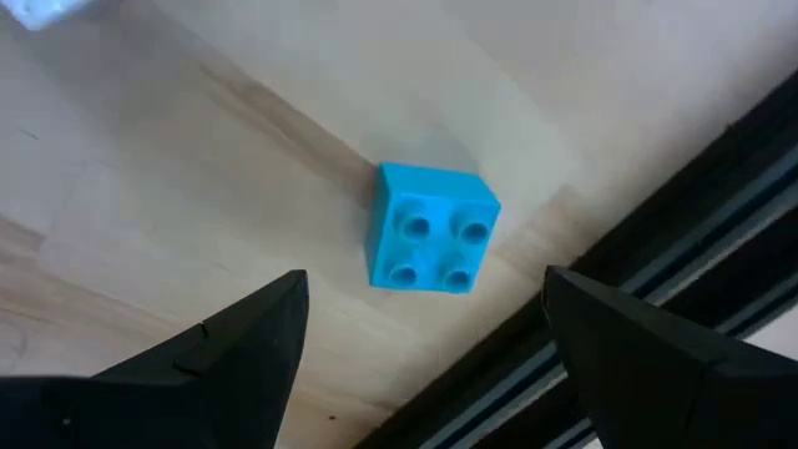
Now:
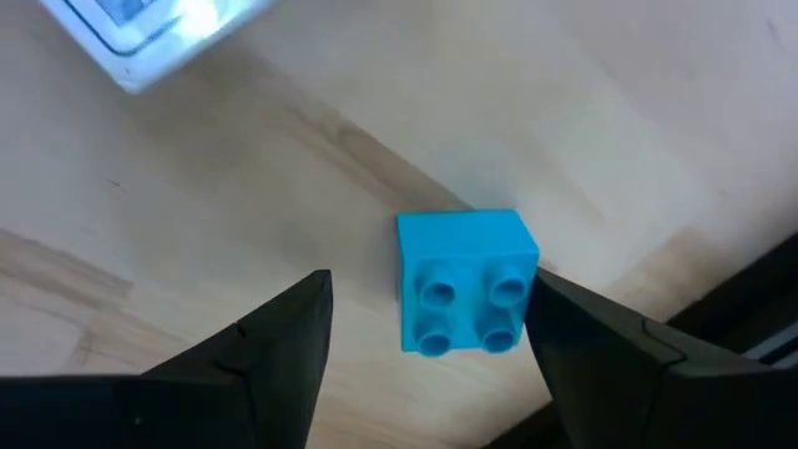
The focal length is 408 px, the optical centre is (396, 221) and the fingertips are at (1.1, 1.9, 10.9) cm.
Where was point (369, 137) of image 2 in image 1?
[277, 96]
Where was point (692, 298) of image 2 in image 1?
[576, 254]
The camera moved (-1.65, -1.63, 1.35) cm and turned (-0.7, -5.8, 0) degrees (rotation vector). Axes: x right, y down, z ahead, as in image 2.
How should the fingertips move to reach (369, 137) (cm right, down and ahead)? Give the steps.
Match in image 1: (277, 96)
Lens distortion: small
Without the rotation = (277, 96) rotated by (0.7, 5.8, 0) degrees = (320, 94)
Disparity in x = 320 - 369 = -49 px
Pixels from centre = 320 - 396 = -76 px
Depth = (focal length × move right - pixels from centre × move ahead) / disparity = (408 × (-1.65) - (-76) × 1.35) / (-49) = (-673.2 - (-102.6)) / (-49) = -570.6 / (-49) = 11.6 cm
Right of the camera = (x - centre x) × depth / focal length = (369 - 396) × 11.6 / 408 = -0.8 cm
Down from the camera = (y - centre y) × depth / focal length = (137 - 221) × 11.6 / 408 = -2.4 cm
Offset = (right, down, depth) - fingertips = (-0.8, -2.4, 11.6) - (1.1, 1.9, 10.9) = (-1.9, -4.3, 0.7) cm
Would closing now pinch that exact spot? no
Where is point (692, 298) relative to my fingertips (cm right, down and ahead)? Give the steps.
Match in image 1: (576, 254)
Lens distortion: small
Without the rotation = (576, 254) rotated by (0.7, 5.8, 0) degrees = (628, 251)
Disparity in x = 628 - 692 = -64 px
Pixels from centre = 628 - 396 = 232 px
Depth = (focal length × move right - pixels from centre × move ahead) / disparity = (408 × (-1.65) - 232 × 1.35) / (-64) = (-673.2 - 313.2) / (-64) = -986.4 / (-64) = 15.4 cm
Right of the camera ≈ 11.3 cm
Down from the camera ≈ 3.0 cm
Offset = (right, down, depth) - fingertips = (11.3, 3.0, 15.4) - (1.1, 1.9, 10.9) = (10.2, 1.1, 4.5) cm
Would closing now pinch that exact spot? no
